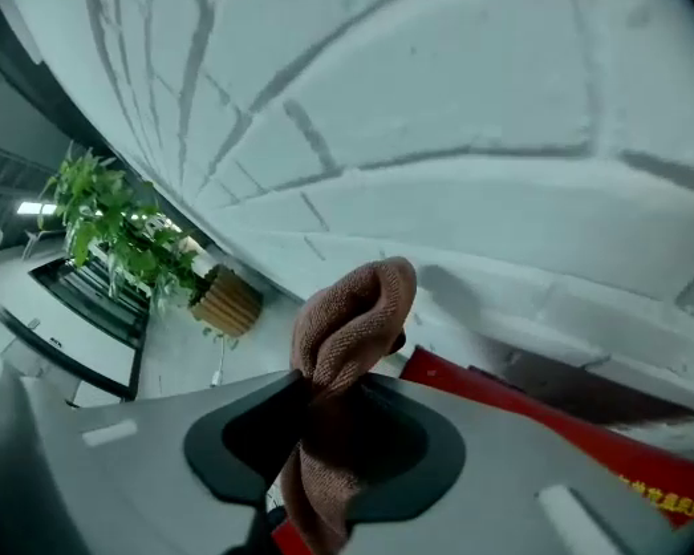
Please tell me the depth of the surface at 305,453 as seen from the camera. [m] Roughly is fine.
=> The surface at 305,453 sits about 0.09 meters away.
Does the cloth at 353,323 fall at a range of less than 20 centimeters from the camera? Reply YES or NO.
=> YES
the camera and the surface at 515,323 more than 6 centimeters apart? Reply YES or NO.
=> YES
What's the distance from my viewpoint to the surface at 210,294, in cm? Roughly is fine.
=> I'd estimate 99 centimeters.
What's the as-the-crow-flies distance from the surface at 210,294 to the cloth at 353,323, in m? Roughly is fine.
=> Straight line: 1.19 meters.
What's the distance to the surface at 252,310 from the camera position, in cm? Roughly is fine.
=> Looks like 121 centimeters.
